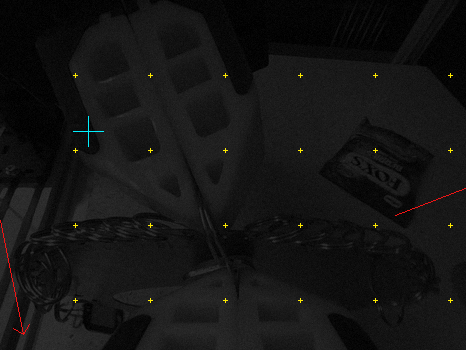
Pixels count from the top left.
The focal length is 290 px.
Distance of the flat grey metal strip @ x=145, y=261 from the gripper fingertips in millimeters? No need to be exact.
40 mm away.
